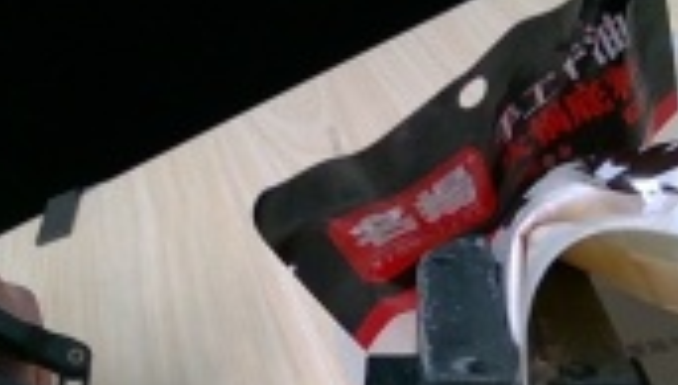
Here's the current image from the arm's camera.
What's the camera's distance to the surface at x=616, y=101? 21.9 cm
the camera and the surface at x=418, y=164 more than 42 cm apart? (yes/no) no
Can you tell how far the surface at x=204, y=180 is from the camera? 50.0 cm
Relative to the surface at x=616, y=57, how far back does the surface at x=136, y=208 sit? 29.0 cm
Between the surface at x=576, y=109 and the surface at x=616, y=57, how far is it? 1.6 cm
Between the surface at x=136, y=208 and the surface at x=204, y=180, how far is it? 4.3 cm
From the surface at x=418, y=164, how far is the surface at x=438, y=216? 2.2 cm
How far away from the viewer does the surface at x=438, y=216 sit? 21.8 cm
